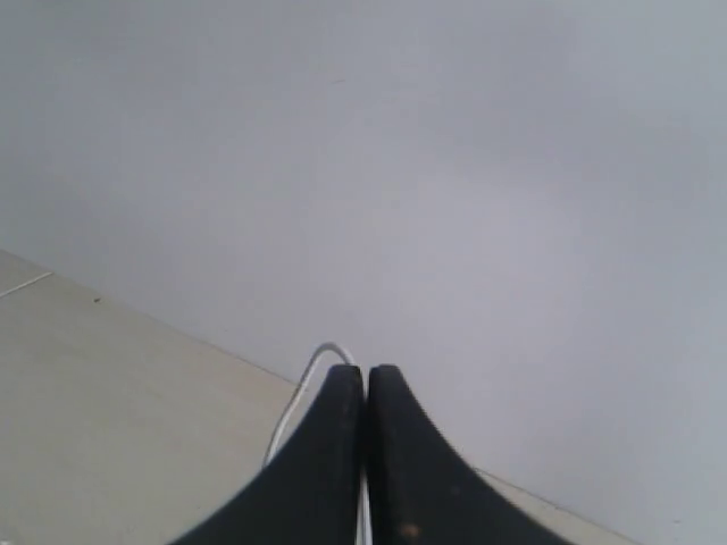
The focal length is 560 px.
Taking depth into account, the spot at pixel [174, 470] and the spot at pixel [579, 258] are 426 millimeters apart.
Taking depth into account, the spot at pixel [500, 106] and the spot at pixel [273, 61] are 196 millimeters apart.
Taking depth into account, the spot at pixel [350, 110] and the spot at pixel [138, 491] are 403 millimeters apart.
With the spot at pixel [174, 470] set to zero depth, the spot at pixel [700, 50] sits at -225 millimeters.
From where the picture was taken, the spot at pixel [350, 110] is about 458 millimeters away.
